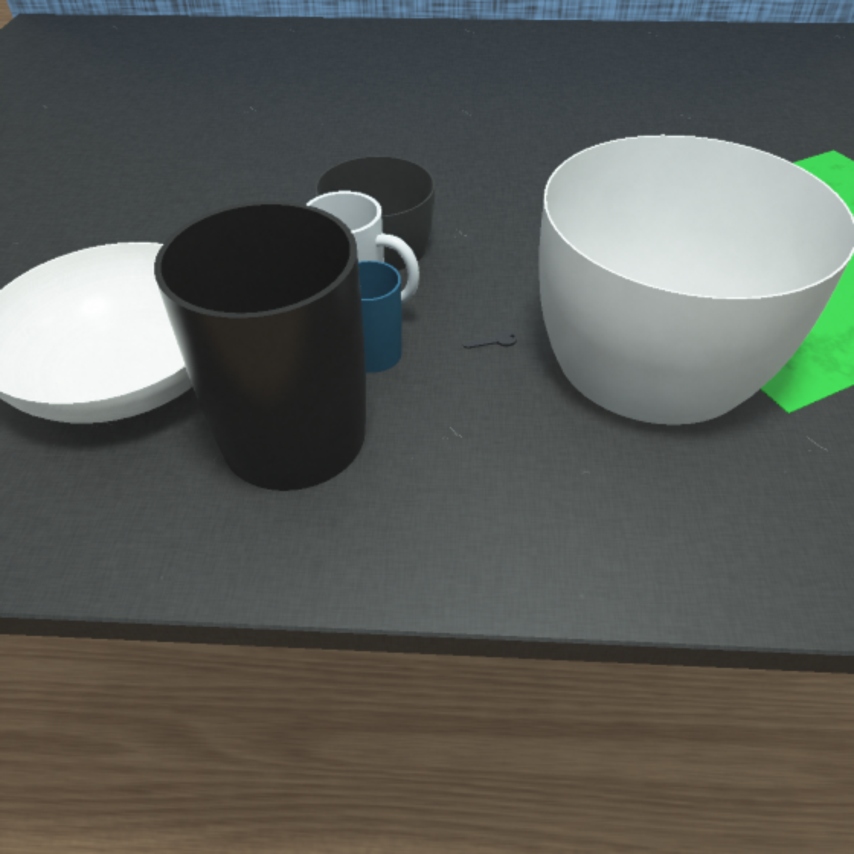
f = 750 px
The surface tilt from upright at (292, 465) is 4°.
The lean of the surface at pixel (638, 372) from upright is 9°.
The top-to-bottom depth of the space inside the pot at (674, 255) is 13.9 centimetres.
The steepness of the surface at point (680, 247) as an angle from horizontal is 76°.
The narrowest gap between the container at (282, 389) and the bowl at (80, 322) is 1.3 centimetres.
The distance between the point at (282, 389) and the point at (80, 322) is 30.8 centimetres.
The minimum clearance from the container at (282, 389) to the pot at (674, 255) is 14.4 centimetres.
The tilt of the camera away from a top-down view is 43°.
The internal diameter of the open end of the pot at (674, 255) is 21.7 centimetres.
